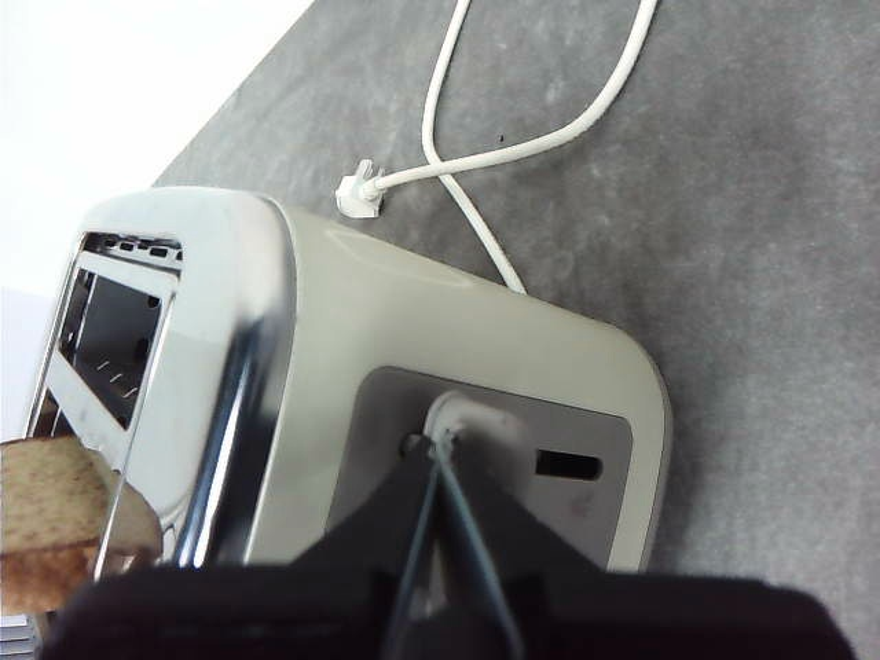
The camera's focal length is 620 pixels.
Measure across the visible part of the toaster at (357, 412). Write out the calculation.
Real size ≈ 26.8 cm
Opposite edges: (48, 341), (663, 483)
Size in pixels = √((663 − 48)² + (483 − 341)²) = 631 px
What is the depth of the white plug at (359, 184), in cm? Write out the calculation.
Real size ≈ 4.2 cm
Opposite edges: (359, 162), (359, 217)
Size in pixels = 217 − 162 = 55 px
Distance from the camera = focal length × real size ÷ size in pixels = 620 × 4.2 ÷ 55 = 47.3 cm
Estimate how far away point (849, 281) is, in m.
0.206
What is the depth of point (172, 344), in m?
0.152
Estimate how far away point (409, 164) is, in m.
0.430
